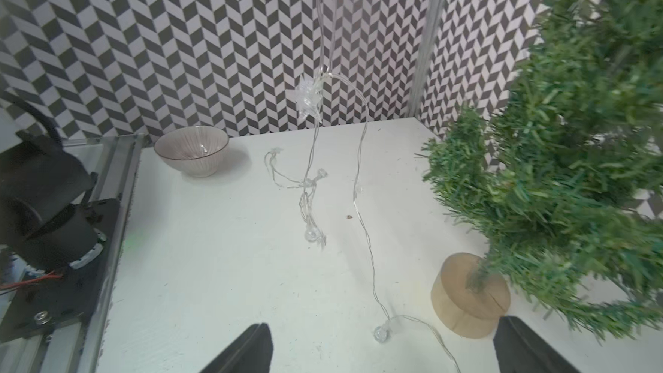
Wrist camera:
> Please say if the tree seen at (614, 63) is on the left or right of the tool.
Right, as far as I can tell.
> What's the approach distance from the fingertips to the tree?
12.1 centimetres or so.
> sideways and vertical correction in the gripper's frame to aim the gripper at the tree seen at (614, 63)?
It's 16.8 centimetres to the right and 8.2 centimetres up in the gripper's frame.
